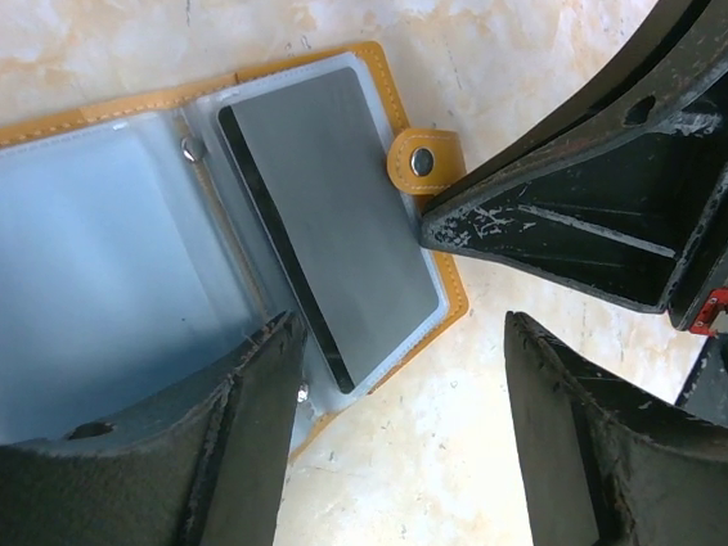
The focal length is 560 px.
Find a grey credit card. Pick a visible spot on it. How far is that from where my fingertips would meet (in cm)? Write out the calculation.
Where the fingertips would meet: pixel (402, 324), depth: about 14.9 cm
Grey credit card: pixel (304, 143), depth: about 15.9 cm
Ahead = object depth - fingertip depth = 15.9 - 14.9 = 1.0 cm
Right of the fingertips: about -2.8 cm
Down from the fingertips: about -5.0 cm
Straight-line distance = sqrt(ahead^2 + right^2 + down^2) = sqrt(1.0^2 + (-2.8)^2 + (-5.0)^2) = 5.8 cm
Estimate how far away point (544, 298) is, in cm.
25.3
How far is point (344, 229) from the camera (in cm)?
16.7
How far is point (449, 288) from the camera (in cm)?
21.0
